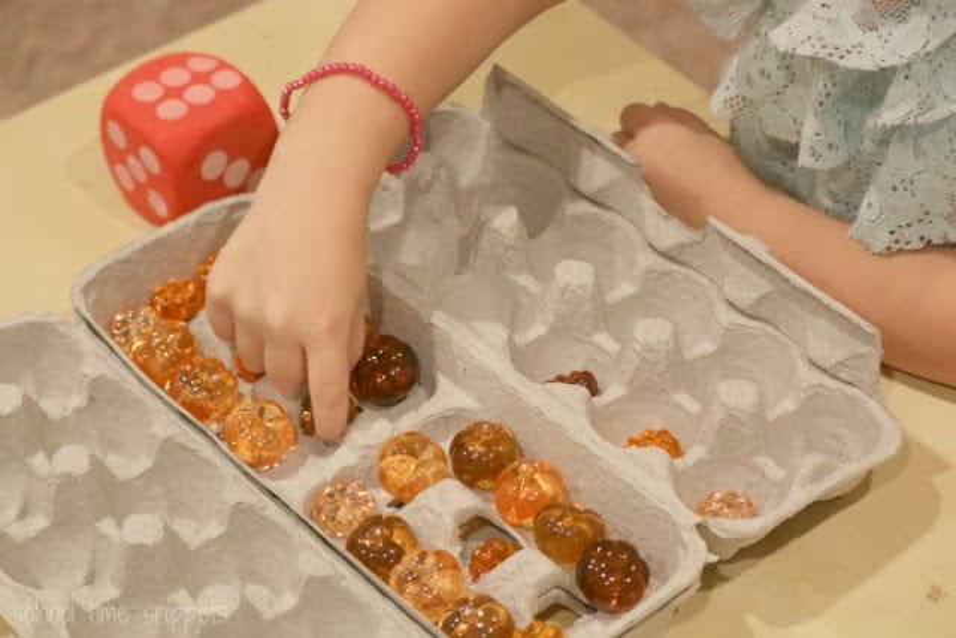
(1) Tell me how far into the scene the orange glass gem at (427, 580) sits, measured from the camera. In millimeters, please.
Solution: around 839 mm
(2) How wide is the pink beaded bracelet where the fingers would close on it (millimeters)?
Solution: around 50 mm
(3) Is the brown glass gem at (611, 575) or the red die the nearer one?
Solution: the brown glass gem
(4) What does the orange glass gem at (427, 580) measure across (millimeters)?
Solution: around 25 mm
